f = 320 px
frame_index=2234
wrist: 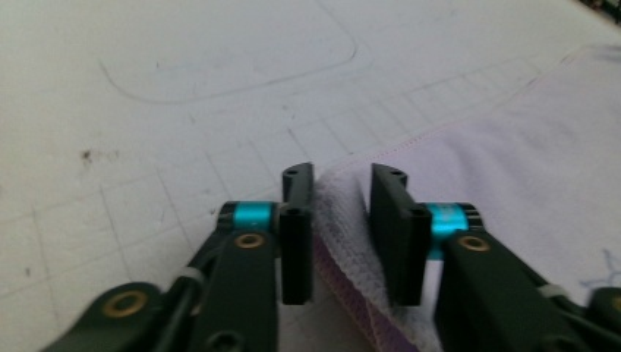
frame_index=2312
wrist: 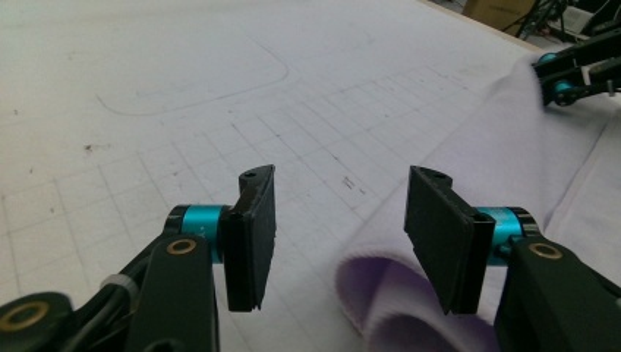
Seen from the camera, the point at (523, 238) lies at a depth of 0.070 m.
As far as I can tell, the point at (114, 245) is 0.137 m from the camera.
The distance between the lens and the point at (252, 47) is 0.294 m.
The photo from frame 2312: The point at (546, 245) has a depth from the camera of 0.067 m.
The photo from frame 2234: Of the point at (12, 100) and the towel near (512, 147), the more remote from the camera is the towel near (512, 147).
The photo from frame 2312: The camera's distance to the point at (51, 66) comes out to 0.225 m.
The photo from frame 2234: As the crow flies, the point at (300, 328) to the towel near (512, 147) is 0.153 m.
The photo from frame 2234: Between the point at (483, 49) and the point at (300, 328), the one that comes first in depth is the point at (300, 328).
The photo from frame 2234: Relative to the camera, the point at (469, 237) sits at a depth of 0.073 m.
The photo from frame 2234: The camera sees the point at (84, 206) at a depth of 0.108 m.
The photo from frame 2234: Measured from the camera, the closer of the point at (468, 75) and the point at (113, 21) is the point at (113, 21).
